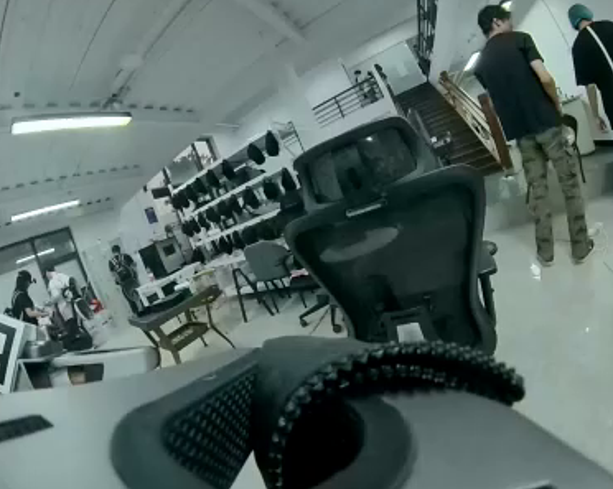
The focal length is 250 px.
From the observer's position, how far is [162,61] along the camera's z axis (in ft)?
6.158

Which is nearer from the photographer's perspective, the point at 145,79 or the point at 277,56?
the point at 145,79

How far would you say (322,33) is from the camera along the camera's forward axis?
2.293 meters

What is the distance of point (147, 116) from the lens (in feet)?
8.363

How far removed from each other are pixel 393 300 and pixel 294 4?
2806 millimetres

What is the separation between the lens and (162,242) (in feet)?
9.888

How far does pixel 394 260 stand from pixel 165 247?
319.3 cm

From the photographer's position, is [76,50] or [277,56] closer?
[76,50]

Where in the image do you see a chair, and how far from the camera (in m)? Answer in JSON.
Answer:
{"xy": [401, 251], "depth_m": 0.647}

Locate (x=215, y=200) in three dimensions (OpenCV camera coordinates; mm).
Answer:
(-1167, -565, 3005)

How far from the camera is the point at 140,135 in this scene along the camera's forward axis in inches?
121.10

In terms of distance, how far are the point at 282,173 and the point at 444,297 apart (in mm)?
2086

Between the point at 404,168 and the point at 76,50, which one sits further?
the point at 76,50

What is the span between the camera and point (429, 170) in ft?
1.769

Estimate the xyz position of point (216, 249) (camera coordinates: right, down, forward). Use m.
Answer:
(-1.298, 0.083, 3.459)

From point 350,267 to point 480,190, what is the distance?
0.390 m

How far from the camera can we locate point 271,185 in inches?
101.45

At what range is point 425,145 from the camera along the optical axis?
53.9 centimetres
